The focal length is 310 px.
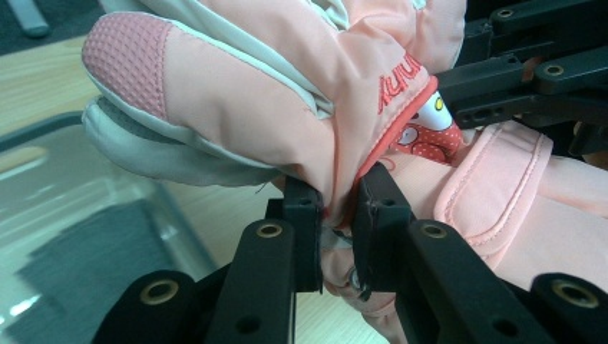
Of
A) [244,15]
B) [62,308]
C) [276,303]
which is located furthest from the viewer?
[62,308]

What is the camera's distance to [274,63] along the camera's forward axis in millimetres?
77

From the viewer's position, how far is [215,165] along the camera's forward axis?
0.287 ft

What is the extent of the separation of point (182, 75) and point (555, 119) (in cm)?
11.9

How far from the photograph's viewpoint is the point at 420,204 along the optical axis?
0.094m

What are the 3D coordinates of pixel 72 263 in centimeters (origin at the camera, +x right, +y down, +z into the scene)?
(-19.5, 7.6, 26.0)

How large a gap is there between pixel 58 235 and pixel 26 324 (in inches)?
2.70

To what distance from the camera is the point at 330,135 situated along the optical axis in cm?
8.2

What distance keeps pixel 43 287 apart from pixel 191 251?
11.3 cm

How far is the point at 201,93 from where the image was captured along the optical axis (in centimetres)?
6.9

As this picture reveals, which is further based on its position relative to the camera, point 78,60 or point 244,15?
point 78,60

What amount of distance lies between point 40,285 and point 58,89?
0.685 feet

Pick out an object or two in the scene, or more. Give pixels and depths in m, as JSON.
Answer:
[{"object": "glove", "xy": [287, 92], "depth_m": 0.076}]

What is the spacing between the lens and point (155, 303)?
52 mm

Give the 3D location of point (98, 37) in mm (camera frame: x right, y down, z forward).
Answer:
(-45, -29, 67)

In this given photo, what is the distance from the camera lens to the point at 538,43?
5.05 inches

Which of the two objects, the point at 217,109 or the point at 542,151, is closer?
the point at 217,109

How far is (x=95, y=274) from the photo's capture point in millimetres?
259
